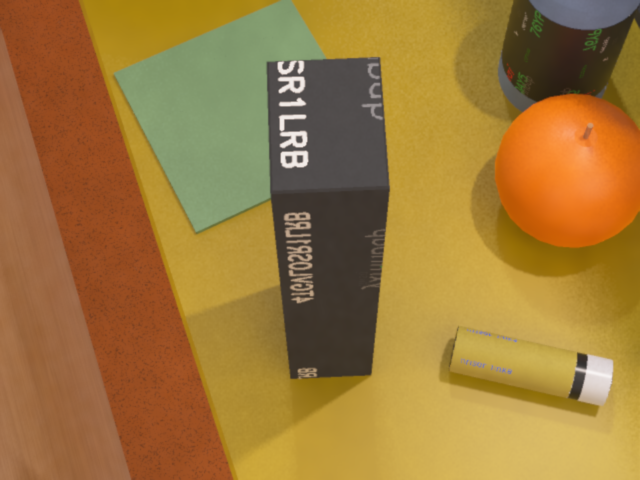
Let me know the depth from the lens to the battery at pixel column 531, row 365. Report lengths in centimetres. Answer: 52.8 cm
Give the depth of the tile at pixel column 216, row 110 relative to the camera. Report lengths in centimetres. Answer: 60.2 cm
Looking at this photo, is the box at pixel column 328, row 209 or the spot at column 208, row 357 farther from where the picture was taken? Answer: the spot at column 208, row 357
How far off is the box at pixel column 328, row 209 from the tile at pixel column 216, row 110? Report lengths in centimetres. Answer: 23.2 cm
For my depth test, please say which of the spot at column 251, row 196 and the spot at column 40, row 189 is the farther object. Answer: the spot at column 40, row 189
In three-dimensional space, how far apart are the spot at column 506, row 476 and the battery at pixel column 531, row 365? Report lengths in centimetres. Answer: 5.0 cm
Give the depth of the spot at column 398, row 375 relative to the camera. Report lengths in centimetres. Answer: 54.8 cm
